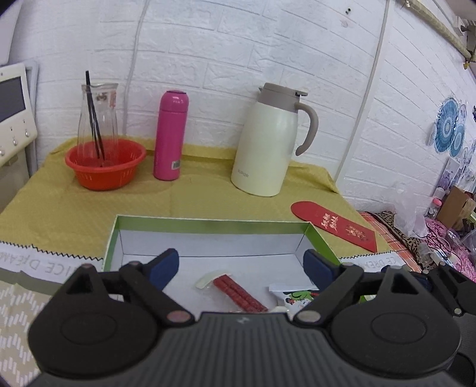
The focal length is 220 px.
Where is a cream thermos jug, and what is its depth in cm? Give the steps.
Position in the image: (267, 146)
Edges: (242, 129), (303, 153)
Size in pixels = sqrt((303 - 242)^2 + (153 - 129)^2) = 66 px
Physical size ≈ 15.1 cm
Depth = focal length * physical size / size in pixels = 220 * 15.1 / 66 = 50.3 cm
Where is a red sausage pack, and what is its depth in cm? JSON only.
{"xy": [238, 290], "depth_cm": 24.6}
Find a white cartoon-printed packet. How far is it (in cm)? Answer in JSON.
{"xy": [297, 294], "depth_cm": 25.8}
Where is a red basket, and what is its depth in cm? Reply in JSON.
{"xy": [104, 170], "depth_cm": 34.0}
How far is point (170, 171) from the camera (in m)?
0.479
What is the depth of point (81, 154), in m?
0.354
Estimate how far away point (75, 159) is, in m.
0.367
